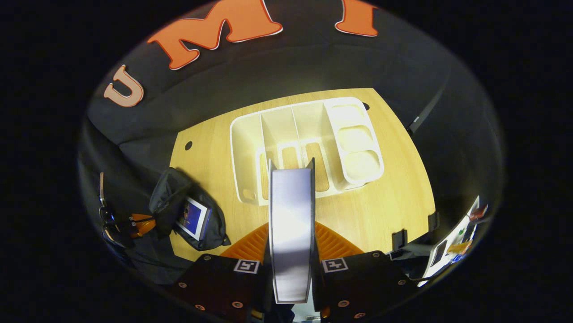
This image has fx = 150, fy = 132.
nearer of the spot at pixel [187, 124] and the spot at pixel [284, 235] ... The spot at pixel [284, 235]
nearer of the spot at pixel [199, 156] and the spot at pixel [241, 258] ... The spot at pixel [241, 258]
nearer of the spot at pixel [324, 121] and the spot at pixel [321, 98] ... The spot at pixel [324, 121]
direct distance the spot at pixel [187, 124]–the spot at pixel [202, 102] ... 21.2 cm
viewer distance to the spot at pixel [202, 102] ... 47.6 cm
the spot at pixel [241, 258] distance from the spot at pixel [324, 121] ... 36.0 cm
